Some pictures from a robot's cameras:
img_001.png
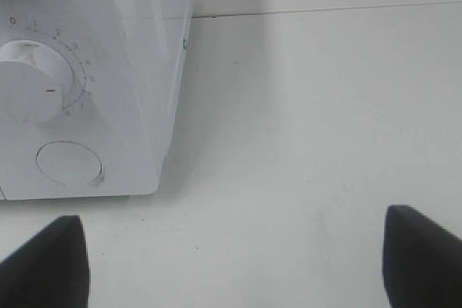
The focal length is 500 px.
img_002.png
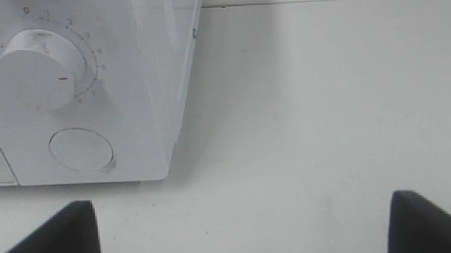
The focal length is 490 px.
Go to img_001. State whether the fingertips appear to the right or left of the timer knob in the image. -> right
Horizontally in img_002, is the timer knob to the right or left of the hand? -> left
